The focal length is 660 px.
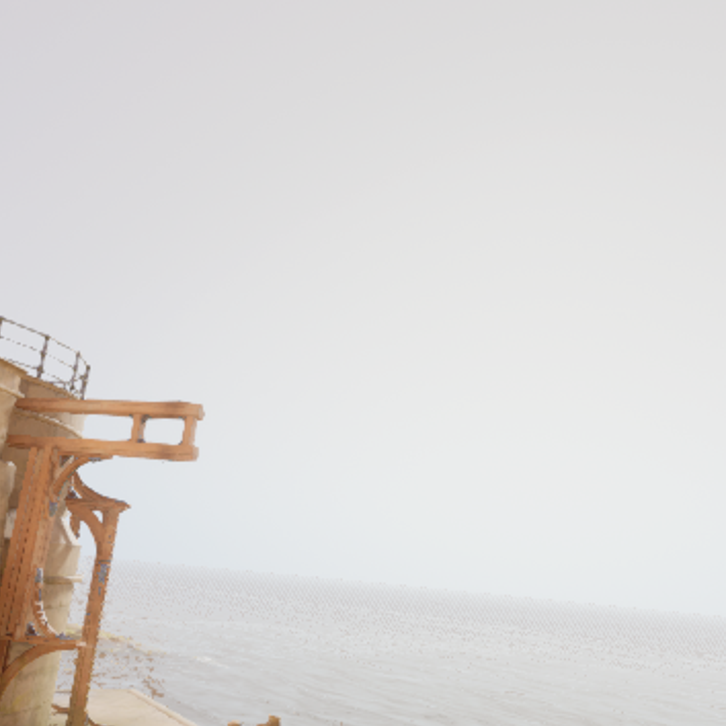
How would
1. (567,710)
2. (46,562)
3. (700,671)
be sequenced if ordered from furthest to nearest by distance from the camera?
(700,671), (567,710), (46,562)

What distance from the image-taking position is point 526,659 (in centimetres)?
6478

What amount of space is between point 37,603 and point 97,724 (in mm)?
5175

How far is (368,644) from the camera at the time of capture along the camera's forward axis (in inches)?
2506

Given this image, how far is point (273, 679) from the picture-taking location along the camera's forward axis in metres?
37.7

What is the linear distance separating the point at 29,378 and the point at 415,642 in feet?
221

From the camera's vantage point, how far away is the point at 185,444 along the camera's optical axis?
11.4 m

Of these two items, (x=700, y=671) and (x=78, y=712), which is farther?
(x=700, y=671)

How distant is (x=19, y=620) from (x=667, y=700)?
159ft

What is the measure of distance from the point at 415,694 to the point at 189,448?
3261 centimetres

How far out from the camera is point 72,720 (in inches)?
487

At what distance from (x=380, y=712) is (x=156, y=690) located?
11209mm

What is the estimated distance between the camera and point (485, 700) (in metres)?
37.9

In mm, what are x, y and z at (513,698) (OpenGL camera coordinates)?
(9281, -21098, -39755)

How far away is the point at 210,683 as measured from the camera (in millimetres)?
34317

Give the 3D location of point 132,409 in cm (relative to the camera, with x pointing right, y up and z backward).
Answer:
(-422, -91, -1170)

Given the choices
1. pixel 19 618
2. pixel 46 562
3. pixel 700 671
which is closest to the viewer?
pixel 19 618

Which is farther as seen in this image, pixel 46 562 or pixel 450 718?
pixel 450 718

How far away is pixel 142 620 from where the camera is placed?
217 ft

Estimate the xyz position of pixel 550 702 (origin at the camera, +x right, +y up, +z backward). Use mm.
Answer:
(11506, -21226, -39591)

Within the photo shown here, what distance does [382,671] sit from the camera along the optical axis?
45759 millimetres

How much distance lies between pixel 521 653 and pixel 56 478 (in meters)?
70.8

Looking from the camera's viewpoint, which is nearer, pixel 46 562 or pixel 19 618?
pixel 19 618
